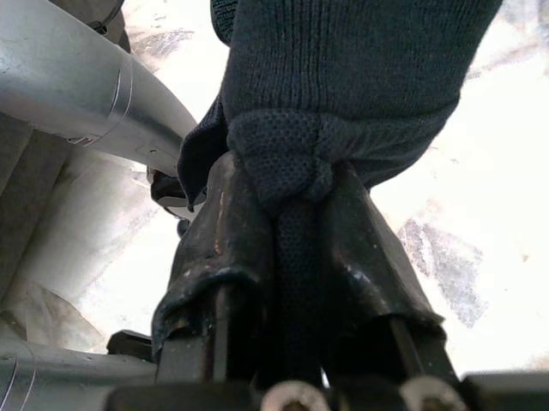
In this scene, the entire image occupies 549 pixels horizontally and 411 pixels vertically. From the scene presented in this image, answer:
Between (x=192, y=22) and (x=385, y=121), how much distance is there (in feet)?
3.495

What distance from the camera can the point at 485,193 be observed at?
0.790 m

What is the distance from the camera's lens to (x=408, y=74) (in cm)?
8.2

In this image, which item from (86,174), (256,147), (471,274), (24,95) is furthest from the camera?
(86,174)

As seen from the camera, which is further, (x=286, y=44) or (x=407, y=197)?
(x=407, y=197)

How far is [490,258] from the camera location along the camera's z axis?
0.736 metres

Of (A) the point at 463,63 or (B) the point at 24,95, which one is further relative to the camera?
(B) the point at 24,95

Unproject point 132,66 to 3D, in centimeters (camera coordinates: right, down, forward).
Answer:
(-11.5, -10.9, 27.9)

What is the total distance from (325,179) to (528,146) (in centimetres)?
98.0

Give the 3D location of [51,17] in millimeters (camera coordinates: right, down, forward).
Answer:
(-145, -119, 224)

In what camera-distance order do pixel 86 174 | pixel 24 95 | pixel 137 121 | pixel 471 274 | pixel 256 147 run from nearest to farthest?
pixel 256 147
pixel 24 95
pixel 137 121
pixel 471 274
pixel 86 174

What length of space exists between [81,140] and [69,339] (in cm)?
66.6

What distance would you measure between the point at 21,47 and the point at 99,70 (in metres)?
0.047

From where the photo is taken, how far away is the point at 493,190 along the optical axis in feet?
2.599

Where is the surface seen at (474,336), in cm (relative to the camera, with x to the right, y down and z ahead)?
(39.5, 27.0, 68.1)

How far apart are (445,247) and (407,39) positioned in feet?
2.521

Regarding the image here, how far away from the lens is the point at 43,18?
220 mm

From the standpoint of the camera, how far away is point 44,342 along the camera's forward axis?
2.543 feet

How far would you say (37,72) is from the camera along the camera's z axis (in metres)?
0.222

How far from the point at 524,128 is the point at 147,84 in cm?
91.3

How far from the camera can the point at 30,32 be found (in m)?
0.214

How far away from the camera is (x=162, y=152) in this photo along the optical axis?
1.129 ft
